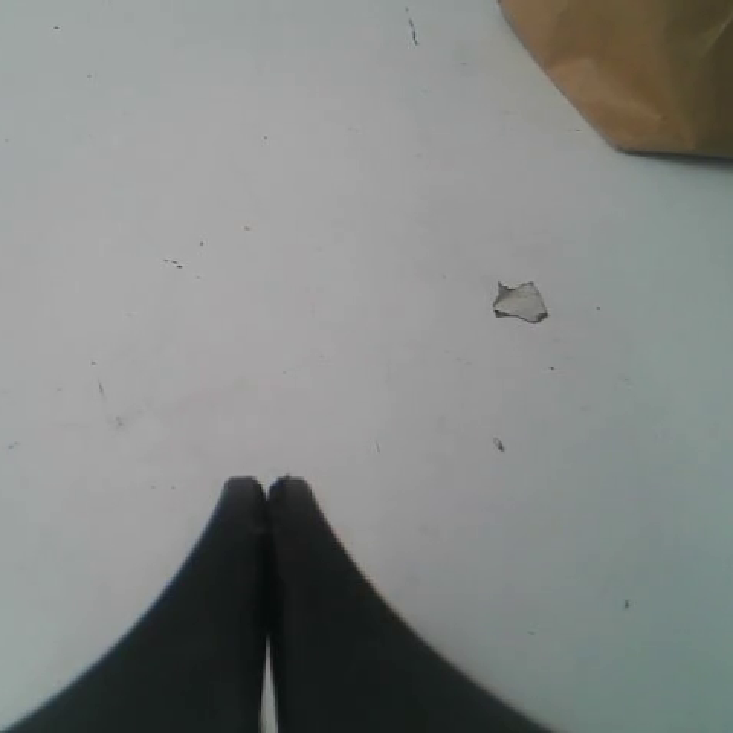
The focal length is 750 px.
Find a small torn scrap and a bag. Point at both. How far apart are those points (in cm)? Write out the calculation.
Small torn scrap: pixel (521, 301), depth ≈ 29.8 cm
Bag: pixel (652, 69), depth ≈ 33.9 cm
Difference across the image ≈ 12.8 cm
Depth difference = 33.9 - 29.8 = 4.1 cm
Total distance = √(difference across the image² + depth difference²) = √(12.8² + 4.1²) = 13.4 cm
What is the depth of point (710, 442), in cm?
25.5
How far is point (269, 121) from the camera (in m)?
0.379
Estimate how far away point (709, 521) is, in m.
0.236
